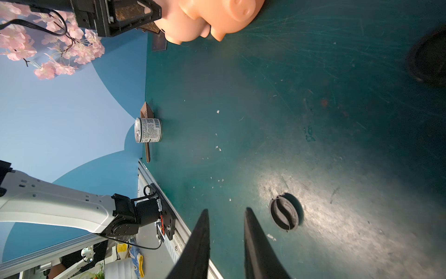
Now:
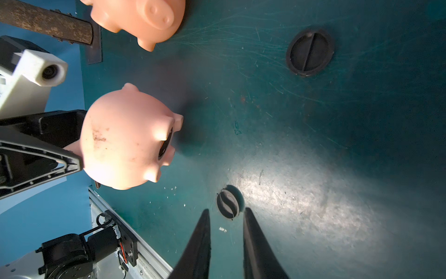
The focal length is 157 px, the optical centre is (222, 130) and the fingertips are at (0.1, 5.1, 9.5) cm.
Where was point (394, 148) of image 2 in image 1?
out of view
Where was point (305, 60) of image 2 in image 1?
[442, 63]
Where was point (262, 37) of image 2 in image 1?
[368, 31]
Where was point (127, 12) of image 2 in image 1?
[213, 1]
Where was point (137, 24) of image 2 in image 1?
[217, 14]
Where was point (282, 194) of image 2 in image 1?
[363, 223]
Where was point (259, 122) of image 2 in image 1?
[344, 132]
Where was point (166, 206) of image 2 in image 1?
[209, 195]
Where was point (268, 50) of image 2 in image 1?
[375, 47]
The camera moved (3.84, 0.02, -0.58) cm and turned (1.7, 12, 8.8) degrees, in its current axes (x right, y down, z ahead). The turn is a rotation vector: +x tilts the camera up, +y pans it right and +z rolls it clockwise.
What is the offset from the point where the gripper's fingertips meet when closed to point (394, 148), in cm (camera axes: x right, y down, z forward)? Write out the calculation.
Same point in image 1: out of view, so can't triangulate
Depth ≈ 11.0 cm
Right of the camera = (x - centre x) × depth / focal length = (394 - 222) × 11.0 / 157 = 12.1 cm
Down from the camera = (y - centre y) × depth / focal length = (148 - 130) × 11.0 / 157 = 1.3 cm
Offset = (right, down, depth) - fingertips = (12.1, 1.3, 11.0) - (0.1, 5.1, 9.5) = (12.0, -3.8, 1.5) cm
Is that point where the fingertips would close? no
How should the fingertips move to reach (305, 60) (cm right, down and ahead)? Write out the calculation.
Same point in image 1: (442, 63)
Lens distortion: small
Corrected for the turn = (442, 63) rotated by (-1.7, -12, -8.8) degrees = (355, 58)
Shift in x = 355 - 305 = 50 px
Pixels from centre = 355 - 222 = 133 px
Depth = (focal length × move right - pixels from centre × move ahead) / shift = (157 × 3.84 - 133 × (-0.58)) / 50 = (602.88 - (-77.14)) / 50 = 680.02 / 50 = 13.6 cm
Right of the camera ≈ 7.2 cm
Down from the camera ≈ -5.6 cm
Offset = (right, down, depth) - fingertips = (7.2, -5.6, 13.6) - (0.1, 5.1, 9.5) = (7.1, -10.7, 4.1) cm
Is that point where the fingertips would close? no
